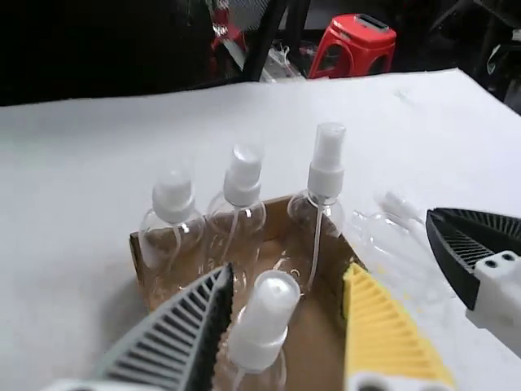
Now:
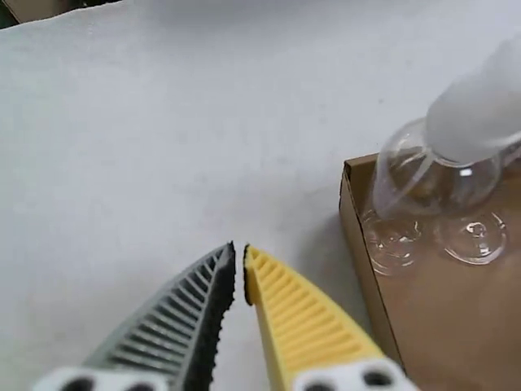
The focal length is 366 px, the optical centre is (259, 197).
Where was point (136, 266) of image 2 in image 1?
out of view
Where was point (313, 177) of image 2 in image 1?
[117, 251]
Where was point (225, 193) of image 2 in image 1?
[37, 271]
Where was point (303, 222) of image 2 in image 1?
[106, 287]
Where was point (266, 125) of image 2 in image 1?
[78, 212]
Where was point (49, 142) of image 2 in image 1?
out of view
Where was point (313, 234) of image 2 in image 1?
[114, 295]
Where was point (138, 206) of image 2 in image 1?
out of view
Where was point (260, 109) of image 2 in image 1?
[73, 200]
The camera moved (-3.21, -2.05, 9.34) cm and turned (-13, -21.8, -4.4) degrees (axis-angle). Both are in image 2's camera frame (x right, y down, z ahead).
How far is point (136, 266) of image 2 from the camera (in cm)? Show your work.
Match in image 1: out of view, so can't triangulate
Estimated depth ≈ 23.7 cm
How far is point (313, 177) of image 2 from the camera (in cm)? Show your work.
Match in image 1: (117, 251)
Lens distortion: small
Corrected for the turn = (117, 251) rotated by (13, 21.8, 4.4) degrees = (263, 161)
Disparity in x = 263 − 313 = -50 px
Pixels from centre = 263 − 259 = 4 px
Depth = (focal length × move right − pixels from centre × move ahead) ÷ disparity = (366 × (-3.21) − 4 × 9.34) ÷ (-50) = (-1174.86 − 37.36) ÷ (-50) = -1212.22 ÷ (-50) = 24.2 cm
